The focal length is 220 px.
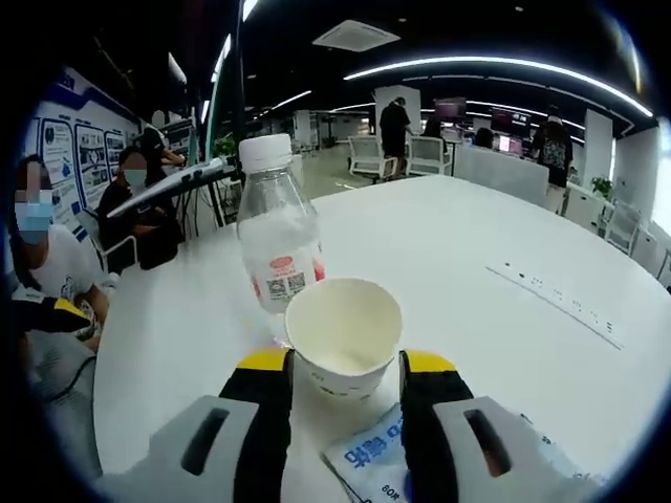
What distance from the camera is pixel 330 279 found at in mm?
146

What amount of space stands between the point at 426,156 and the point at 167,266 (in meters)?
2.801

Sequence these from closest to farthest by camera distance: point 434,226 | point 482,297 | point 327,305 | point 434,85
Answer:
point 327,305 < point 482,297 < point 434,226 < point 434,85

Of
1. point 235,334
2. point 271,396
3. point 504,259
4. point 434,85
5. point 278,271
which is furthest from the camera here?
point 434,85

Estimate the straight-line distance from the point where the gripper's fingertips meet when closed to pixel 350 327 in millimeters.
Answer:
24

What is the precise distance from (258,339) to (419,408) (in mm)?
181

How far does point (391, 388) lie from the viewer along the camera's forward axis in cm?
15.1

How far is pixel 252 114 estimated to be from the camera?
4.164 meters

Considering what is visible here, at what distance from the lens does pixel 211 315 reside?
0.220 m

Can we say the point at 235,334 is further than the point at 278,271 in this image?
Yes

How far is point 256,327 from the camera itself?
21.0 cm

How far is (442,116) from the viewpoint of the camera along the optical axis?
261.1 cm

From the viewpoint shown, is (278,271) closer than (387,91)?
Yes

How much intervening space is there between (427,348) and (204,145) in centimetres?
44.7

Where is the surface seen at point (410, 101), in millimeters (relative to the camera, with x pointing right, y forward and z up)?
(1550, 4195, 3698)

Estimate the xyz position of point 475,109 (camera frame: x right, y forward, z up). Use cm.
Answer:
(290.4, 350.6, 326.5)

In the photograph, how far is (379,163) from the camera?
8.828 feet

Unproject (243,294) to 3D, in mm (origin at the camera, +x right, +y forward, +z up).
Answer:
(-129, 255, -51)

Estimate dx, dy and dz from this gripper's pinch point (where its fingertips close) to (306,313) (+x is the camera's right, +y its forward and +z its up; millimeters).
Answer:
(-37, 11, 17)

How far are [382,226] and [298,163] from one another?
65.50 inches

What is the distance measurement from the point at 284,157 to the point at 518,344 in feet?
0.874

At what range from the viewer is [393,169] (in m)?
2.750

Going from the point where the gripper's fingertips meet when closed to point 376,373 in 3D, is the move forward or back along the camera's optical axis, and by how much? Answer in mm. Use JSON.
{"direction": "back", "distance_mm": 30}

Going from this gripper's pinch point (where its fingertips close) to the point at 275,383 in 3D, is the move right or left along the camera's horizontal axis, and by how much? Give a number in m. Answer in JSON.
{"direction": "left", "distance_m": 0.039}

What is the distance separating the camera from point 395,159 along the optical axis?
8.844 ft

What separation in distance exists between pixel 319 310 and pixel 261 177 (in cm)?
9.4

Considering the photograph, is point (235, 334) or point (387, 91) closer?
point (235, 334)
